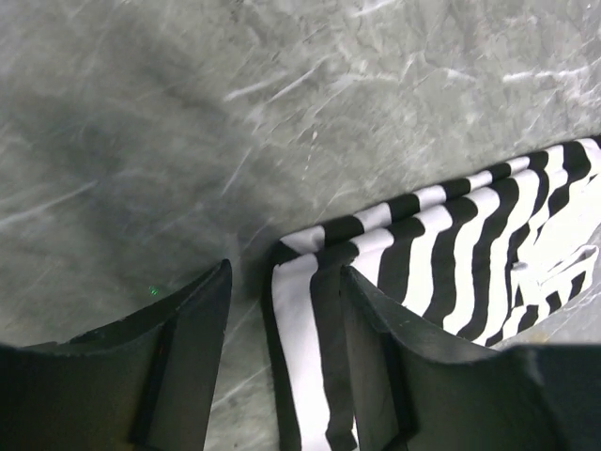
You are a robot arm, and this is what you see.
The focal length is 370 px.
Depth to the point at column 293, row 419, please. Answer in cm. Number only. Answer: 20.2
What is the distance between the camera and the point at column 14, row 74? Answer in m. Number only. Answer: 0.092
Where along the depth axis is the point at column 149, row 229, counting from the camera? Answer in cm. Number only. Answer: 12.8
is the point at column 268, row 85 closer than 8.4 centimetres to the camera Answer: No.
